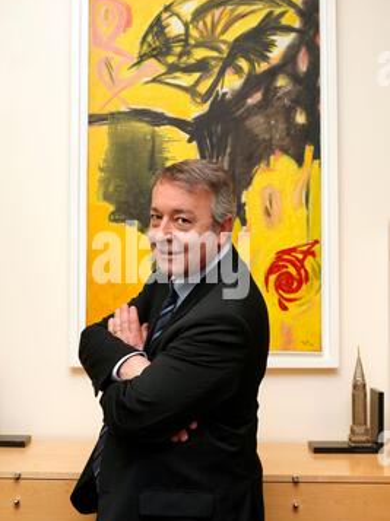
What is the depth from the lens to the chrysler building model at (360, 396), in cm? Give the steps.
Edges: (358, 348), (358, 444)
Physical size parallel to the image plane ≈ 33.9 cm
Size in the image = 444 - 348 = 96 px
Focal length ≈ 850 px
Distance = focal length * physical size / size in the image = 850 * 33.9 / 96 = 300.2 cm
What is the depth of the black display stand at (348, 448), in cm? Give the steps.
Edges: (308, 447), (381, 447)
Physical size parallel to the image plane ≈ 25.3 cm
Size in the image = 381 - 308 = 73 px
Distance = focal length * physical size / size in the image = 850 * 25.3 / 73 = 294.6 cm
